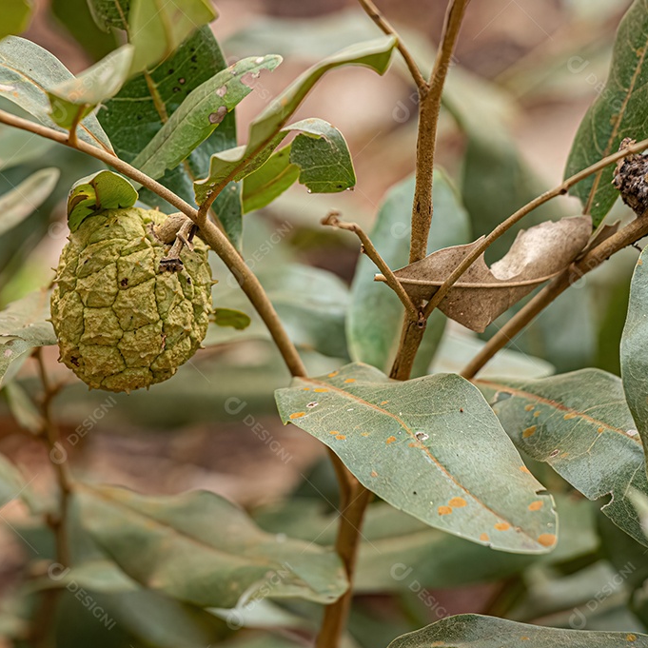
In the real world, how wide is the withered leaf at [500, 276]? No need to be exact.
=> 2 centimetres
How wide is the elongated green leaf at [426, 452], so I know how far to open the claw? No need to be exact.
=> 4 centimetres
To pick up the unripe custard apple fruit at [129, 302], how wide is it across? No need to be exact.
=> 5 centimetres
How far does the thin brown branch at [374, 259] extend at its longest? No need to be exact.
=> 4 centimetres
